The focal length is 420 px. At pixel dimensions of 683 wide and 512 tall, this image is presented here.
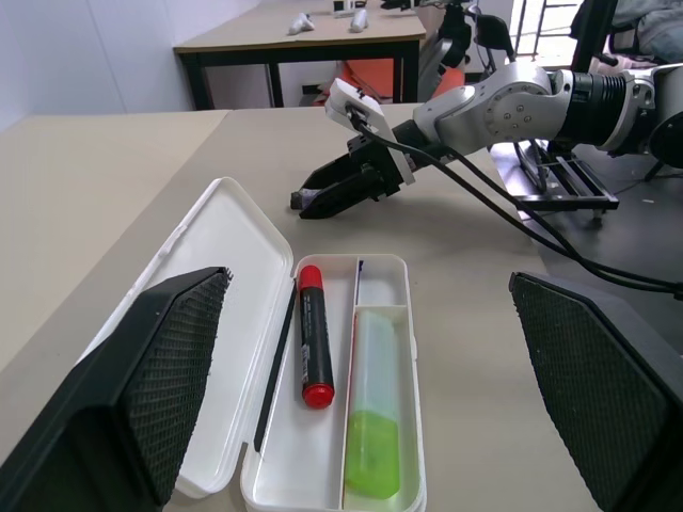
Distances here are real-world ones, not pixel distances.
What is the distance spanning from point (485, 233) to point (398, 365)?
0.531 feet

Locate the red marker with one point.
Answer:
(311, 340)

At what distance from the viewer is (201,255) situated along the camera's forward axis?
24.5 cm

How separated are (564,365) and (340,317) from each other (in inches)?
8.61

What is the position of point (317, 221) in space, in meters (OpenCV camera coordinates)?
(-0.022, -0.036, 0.397)

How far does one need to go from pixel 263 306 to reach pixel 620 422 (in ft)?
0.775

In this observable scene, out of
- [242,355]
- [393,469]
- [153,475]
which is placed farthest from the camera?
[242,355]

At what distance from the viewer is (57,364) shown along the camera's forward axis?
0.937ft

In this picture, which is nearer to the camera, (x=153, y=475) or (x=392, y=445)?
(x=153, y=475)

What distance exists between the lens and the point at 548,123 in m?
0.339

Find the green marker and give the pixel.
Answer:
(374,448)

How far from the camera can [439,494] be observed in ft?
0.656

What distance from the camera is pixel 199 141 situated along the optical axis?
61.4 cm

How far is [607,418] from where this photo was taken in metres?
0.067

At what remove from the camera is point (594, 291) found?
7.9cm

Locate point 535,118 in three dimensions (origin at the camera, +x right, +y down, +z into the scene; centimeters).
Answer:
(15.7, -11.4, 33.8)

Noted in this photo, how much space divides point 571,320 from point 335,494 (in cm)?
16.6

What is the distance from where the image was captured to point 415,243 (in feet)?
1.169

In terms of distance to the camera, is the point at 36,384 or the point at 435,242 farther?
the point at 435,242
